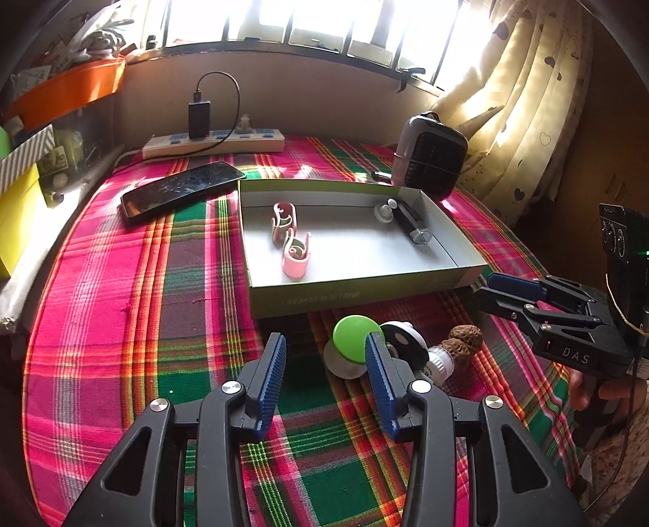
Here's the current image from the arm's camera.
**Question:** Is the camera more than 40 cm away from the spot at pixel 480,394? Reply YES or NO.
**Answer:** NO.

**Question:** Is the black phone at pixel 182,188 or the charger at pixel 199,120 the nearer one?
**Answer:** black phone

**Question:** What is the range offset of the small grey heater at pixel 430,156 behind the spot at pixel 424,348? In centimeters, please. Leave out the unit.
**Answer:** 18.5

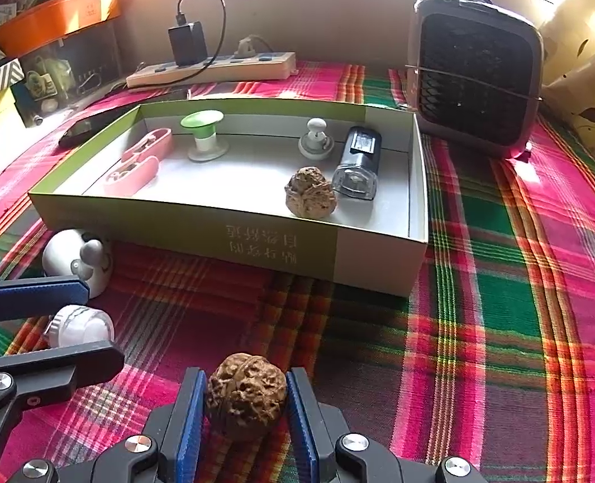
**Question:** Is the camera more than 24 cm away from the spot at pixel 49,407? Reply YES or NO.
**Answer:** NO.

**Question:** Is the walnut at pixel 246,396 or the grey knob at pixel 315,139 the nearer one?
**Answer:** walnut

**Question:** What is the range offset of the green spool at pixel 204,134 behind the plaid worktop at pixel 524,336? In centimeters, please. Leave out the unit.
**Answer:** 10.9

